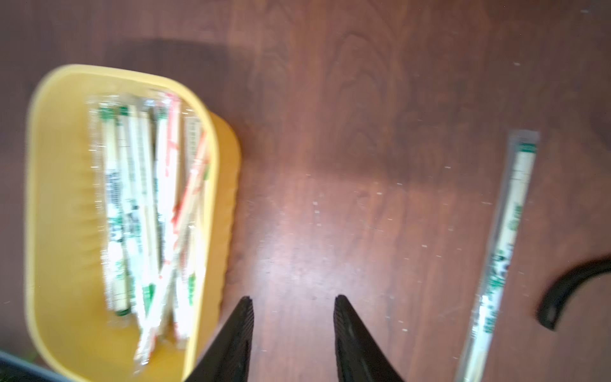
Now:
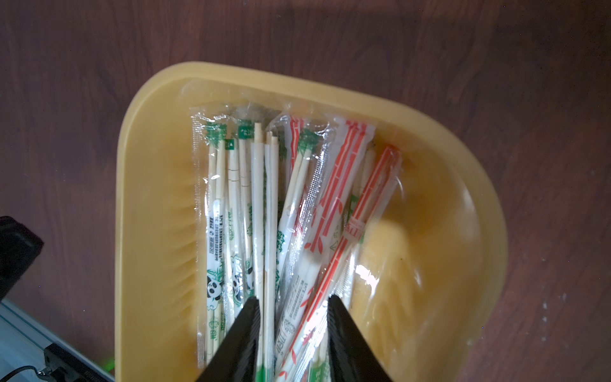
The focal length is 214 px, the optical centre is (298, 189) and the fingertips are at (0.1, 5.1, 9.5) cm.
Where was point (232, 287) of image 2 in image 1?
[128, 225]
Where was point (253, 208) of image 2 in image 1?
[133, 161]
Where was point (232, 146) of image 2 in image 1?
[121, 123]
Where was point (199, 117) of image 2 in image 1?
[91, 104]
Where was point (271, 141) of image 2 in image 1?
[143, 116]
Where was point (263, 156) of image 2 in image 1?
[138, 126]
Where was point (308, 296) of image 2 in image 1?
[175, 214]
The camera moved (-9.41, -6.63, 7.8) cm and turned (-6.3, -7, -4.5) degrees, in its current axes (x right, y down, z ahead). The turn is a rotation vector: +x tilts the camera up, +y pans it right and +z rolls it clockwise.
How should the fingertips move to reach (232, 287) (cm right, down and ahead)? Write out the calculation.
Same point in image 1: (128, 225)
Lens distortion: small
Corrected for the turn = (128, 225) rotated by (6.3, 7, 4.5) degrees = (167, 188)
Parallax in y = 188 - 287 = -99 px
Pixels from centre = 188 - 189 = -1 px
Depth = (focal length * move down - pixels from centre * move ahead) / parallax = (214 * (-6.63) - (-1) * 7.8) / (-99) = (-1418.82 - (-7.8)) / (-99) = -1411.02 / (-99) = 14.3 cm
Right of the camera ≈ -4.4 cm
Down from the camera ≈ 6.1 cm
Offset = (right, down, depth) - fingertips = (-4.4, 6.1, 14.3) - (0.1, 5.1, 9.5) = (-4.5, 1.0, 4.8) cm
Between the fingers? no
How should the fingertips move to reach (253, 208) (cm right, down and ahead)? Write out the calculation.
Same point in image 1: (133, 161)
Lens distortion: small
Corrected for the turn = (133, 161) rotated by (6.3, 7, 4.5) degrees = (171, 129)
Parallax in x = 171 - 253 = -82 px
Pixels from centre = 171 - 298 = -127 px
Depth = (focal length * move right - pixels from centre * move ahead) / parallax = (214 * (-9.41) - (-127) * 7.8) / (-82) = (-2013.74 - (-990.6)) / (-82) = -1023.14 / (-82) = 12.5 cm
Right of the camera = (x - centre x) * depth / focal length = (253 - 298) * 12.5 / 214 = -2.6 cm
Down from the camera = (y - centre y) * depth / focal length = (208 - 189) * 12.5 / 214 = 1.1 cm
Offset = (right, down, depth) - fingertips = (-2.6, 1.1, 12.5) - (0.1, 5.1, 9.5) = (-2.7, -4.0, 3.0) cm
Between the fingers? no
